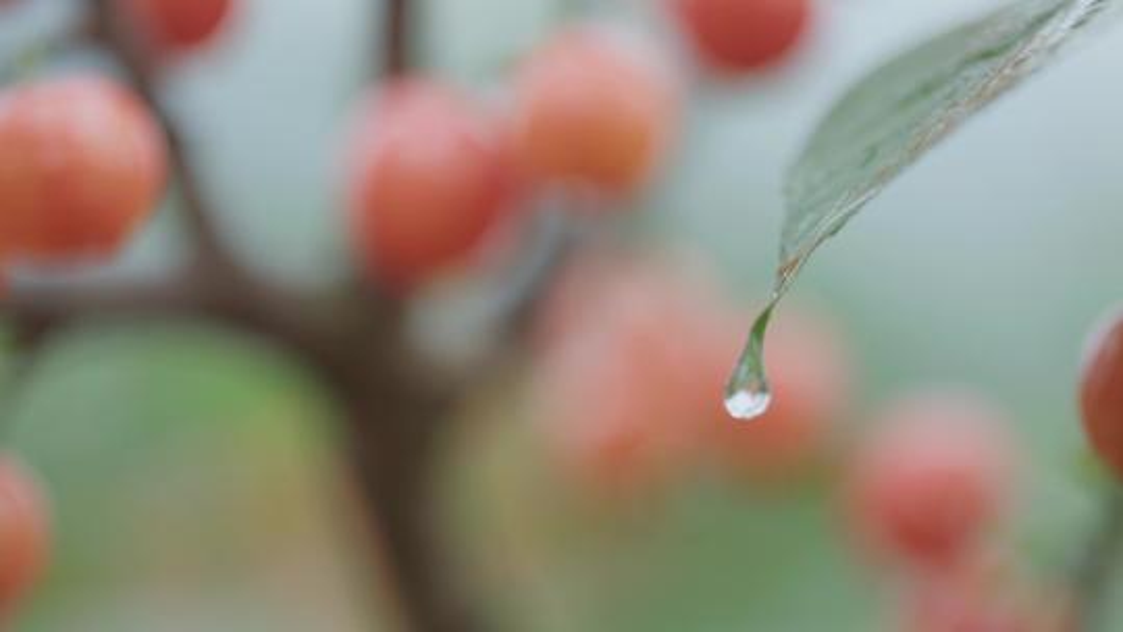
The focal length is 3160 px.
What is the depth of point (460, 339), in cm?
21.4
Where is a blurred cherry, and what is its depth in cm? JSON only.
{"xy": [425, 181], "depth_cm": 19.8}
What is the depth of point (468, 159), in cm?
19.9
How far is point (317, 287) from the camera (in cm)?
20.1
